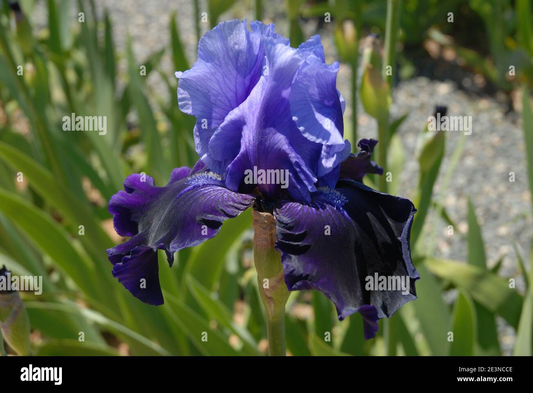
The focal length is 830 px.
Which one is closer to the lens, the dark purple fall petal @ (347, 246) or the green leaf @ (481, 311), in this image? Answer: Closer: the dark purple fall petal
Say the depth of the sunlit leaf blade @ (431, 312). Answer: Close to 55.8 cm.
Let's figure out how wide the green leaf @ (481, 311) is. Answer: 2.4 cm or so.
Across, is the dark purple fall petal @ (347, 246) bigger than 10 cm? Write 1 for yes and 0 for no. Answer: 0
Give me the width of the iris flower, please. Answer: Around 13.5 cm, I'd say.
